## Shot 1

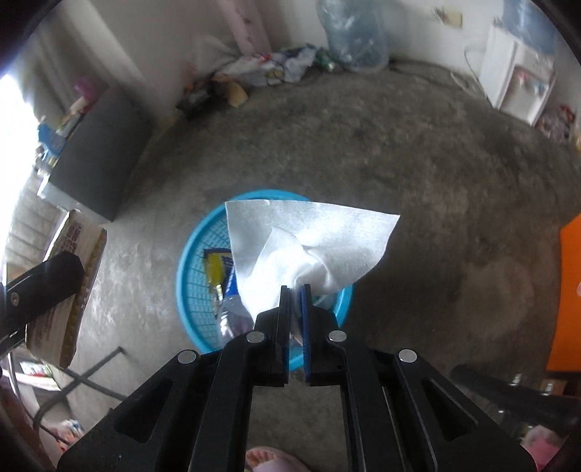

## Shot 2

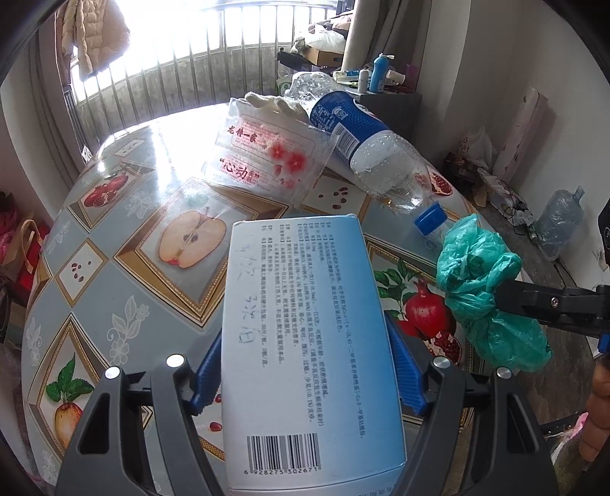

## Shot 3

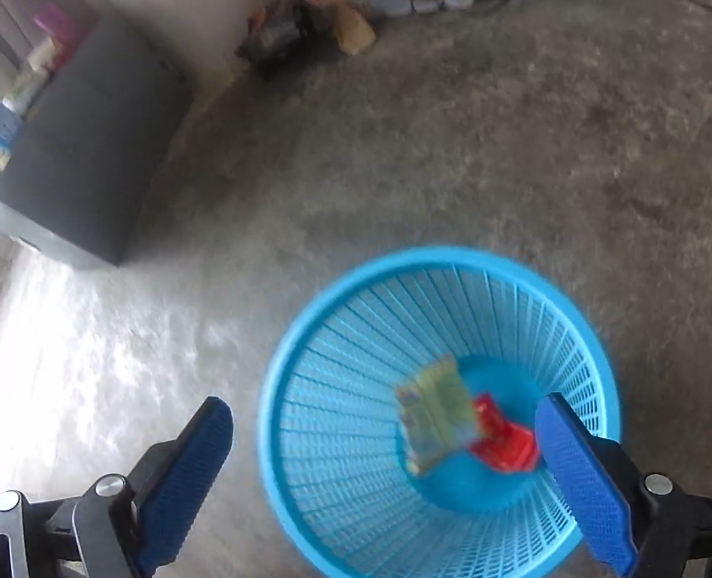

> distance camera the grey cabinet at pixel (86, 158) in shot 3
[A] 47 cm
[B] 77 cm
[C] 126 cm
B
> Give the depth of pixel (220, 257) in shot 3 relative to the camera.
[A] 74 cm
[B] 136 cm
A
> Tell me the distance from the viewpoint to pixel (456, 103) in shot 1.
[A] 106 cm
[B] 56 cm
B
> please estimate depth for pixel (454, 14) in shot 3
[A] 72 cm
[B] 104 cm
A
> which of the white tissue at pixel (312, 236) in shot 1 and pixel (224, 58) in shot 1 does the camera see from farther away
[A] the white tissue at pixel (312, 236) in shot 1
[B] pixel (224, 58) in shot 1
B
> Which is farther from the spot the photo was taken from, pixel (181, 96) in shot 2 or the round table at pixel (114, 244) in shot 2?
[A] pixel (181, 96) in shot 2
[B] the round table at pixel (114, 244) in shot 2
A
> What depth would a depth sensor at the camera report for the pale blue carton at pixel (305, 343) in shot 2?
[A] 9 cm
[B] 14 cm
A
